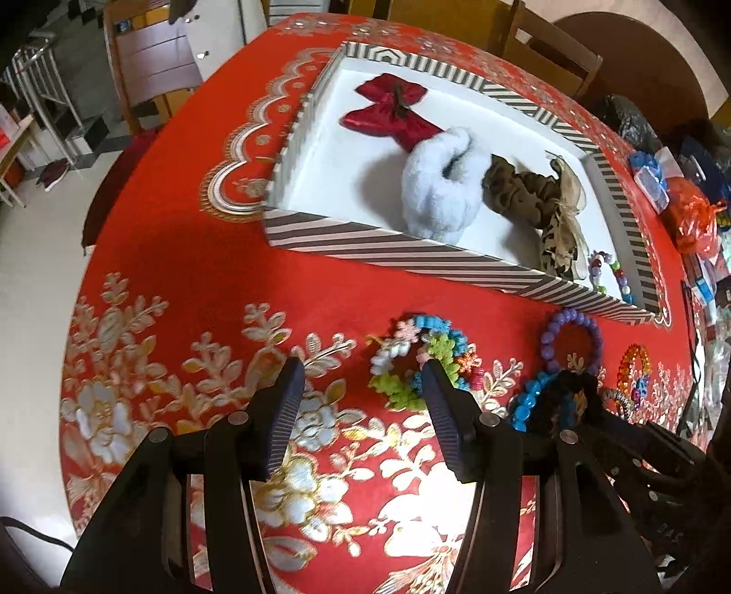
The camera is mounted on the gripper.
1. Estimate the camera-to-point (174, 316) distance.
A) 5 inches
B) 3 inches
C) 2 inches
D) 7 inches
A
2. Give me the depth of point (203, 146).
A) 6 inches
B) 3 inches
A
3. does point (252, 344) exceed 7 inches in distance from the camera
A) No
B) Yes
A
